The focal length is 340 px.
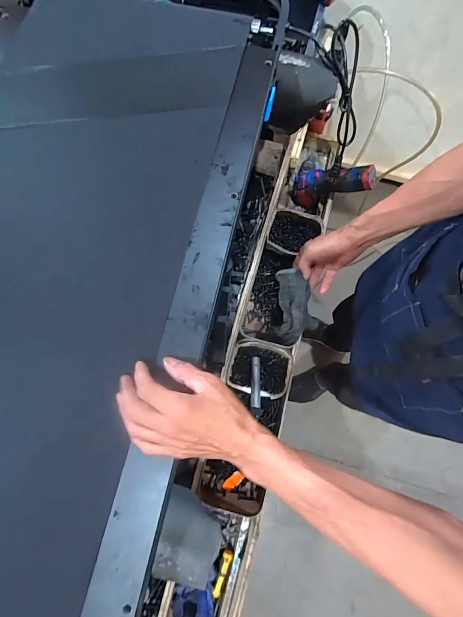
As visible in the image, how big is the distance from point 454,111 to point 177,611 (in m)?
1.484

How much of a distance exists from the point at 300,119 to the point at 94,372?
2.276ft

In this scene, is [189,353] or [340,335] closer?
[189,353]

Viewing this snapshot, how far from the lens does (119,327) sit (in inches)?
30.01

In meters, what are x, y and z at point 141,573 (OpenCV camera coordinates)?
(-0.100, 0.293, 0.389)

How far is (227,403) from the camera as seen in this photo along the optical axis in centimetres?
38.3

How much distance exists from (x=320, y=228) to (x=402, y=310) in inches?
14.52

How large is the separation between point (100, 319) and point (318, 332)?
2.725 ft

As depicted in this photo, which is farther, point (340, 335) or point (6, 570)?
point (340, 335)

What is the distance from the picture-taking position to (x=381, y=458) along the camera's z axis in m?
1.249

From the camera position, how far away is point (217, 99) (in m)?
0.525

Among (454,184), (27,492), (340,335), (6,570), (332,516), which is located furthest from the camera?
(340,335)

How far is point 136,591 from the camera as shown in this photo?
0.384 metres

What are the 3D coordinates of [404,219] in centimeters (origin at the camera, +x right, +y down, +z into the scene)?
(25.3, -13.3, 48.7)

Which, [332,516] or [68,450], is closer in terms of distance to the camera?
[332,516]

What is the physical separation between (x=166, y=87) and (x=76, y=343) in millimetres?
533

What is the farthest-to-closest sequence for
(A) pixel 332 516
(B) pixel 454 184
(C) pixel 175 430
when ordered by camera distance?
(B) pixel 454 184 → (C) pixel 175 430 → (A) pixel 332 516

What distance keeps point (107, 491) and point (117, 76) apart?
0.694 meters

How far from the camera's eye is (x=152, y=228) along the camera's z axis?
0.705 metres

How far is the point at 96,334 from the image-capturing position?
29.52 inches

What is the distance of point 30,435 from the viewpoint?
651mm

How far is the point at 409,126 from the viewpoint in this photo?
117.9 cm

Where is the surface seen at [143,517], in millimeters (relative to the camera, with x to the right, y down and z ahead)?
(-101, 239, 401)
